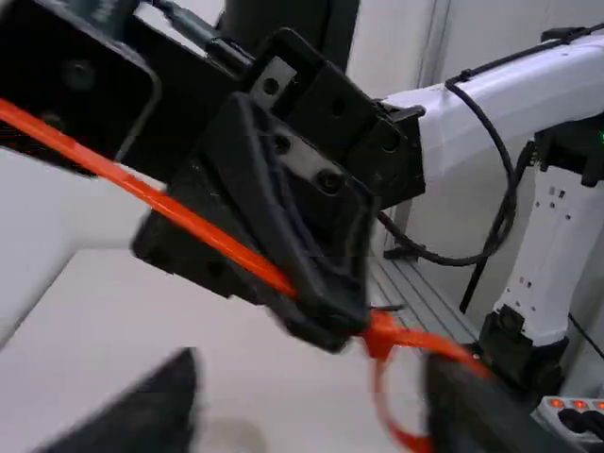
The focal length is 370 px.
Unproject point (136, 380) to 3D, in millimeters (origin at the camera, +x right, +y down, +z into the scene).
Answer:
(-256, 222, 537)

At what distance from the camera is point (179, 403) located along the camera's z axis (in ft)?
0.247

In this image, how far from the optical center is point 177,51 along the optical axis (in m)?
0.131

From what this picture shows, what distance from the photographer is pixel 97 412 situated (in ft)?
1.582

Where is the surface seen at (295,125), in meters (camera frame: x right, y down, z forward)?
(-0.006, -0.041, 0.146)

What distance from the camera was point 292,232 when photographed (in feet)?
0.276

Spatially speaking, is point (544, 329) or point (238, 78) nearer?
point (238, 78)

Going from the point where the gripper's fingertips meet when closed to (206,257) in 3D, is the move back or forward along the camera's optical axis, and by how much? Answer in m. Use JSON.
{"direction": "forward", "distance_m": 0.052}

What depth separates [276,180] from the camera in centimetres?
9.9

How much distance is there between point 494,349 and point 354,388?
0.218 metres

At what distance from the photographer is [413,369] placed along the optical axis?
614mm

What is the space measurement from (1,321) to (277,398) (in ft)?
1.540

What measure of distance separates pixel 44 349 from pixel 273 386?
0.366 metres

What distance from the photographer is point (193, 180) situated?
4.40 inches

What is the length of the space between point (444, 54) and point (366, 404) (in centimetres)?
72.6

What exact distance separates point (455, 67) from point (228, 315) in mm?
722

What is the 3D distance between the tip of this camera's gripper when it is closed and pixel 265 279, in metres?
0.031

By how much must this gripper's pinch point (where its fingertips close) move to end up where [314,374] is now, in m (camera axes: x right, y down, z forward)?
(0.007, 0.195, 0.490)

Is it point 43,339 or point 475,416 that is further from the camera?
point 43,339

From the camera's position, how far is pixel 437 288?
79.6 cm

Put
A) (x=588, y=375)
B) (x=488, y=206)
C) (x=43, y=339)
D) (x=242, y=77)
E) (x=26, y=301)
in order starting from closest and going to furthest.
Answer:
1. (x=242, y=77)
2. (x=43, y=339)
3. (x=26, y=301)
4. (x=488, y=206)
5. (x=588, y=375)

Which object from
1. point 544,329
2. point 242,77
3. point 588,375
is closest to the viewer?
point 242,77

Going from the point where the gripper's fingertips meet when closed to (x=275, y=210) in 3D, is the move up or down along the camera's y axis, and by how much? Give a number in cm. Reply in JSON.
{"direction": "up", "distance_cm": 3.9}

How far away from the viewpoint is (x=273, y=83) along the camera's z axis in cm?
14.1

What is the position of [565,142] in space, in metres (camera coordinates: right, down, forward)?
(0.239, -0.082, 0.341)
